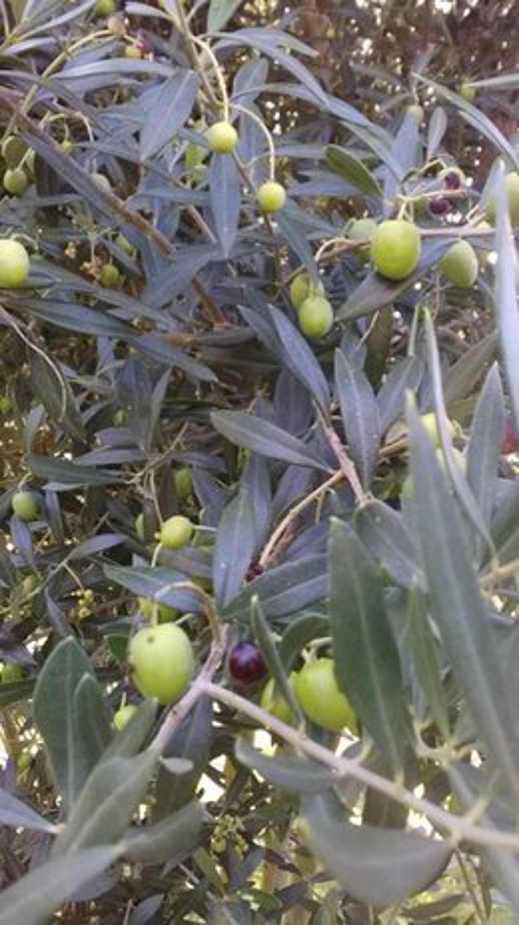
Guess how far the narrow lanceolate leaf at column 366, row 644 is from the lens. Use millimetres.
387mm
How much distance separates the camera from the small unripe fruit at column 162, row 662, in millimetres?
427mm
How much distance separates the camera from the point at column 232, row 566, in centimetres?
48.0cm
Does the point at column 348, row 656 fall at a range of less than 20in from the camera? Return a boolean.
True
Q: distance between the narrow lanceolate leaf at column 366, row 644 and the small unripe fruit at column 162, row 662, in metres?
0.063m
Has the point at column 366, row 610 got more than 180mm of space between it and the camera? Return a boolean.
True
